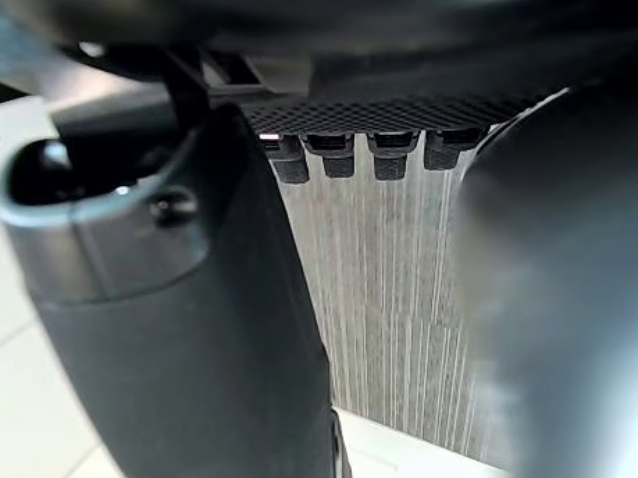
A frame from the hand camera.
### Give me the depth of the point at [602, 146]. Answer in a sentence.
The distance between the lens and the point at [602, 146] is 0.068 m.

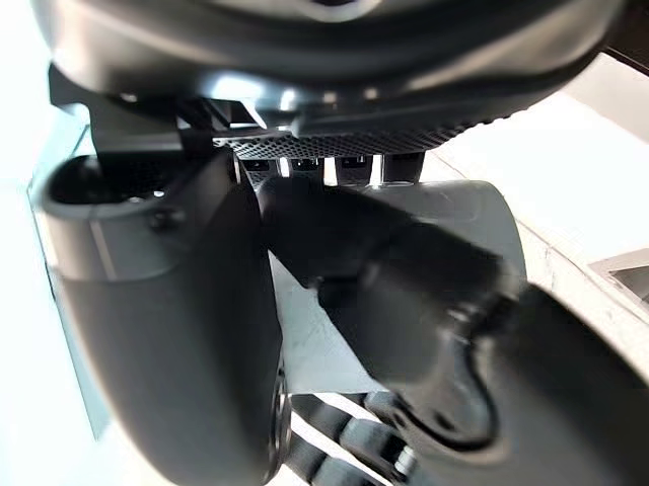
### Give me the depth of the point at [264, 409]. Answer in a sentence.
The distance between the lens and the point at [264, 409] is 0.064 m.

